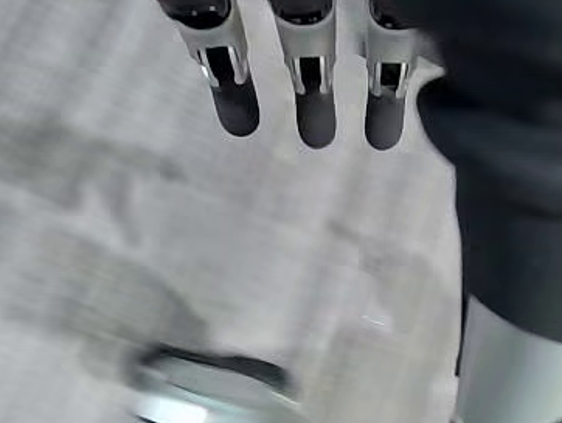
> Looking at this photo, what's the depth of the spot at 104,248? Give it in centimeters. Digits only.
54.2
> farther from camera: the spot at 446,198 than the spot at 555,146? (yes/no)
Yes
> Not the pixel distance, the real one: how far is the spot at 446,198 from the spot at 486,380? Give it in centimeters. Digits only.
56.6
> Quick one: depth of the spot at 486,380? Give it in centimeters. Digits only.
8.1
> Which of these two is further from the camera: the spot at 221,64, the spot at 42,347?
spot at 42,347
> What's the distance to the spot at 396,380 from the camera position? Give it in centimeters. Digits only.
55.1
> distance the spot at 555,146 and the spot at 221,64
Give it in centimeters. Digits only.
11.8
